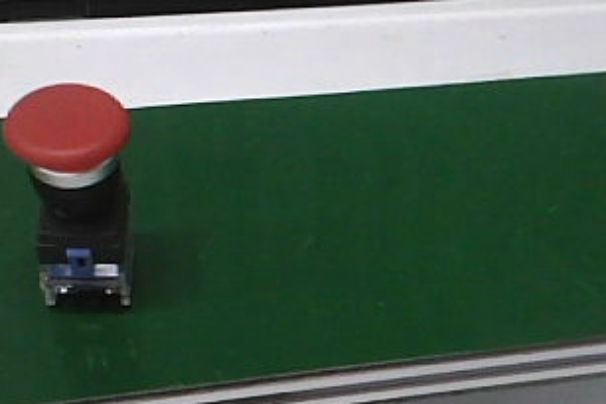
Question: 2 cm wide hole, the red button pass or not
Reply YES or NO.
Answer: NO.

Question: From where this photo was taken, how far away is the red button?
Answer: Roughly 29.5 cm.

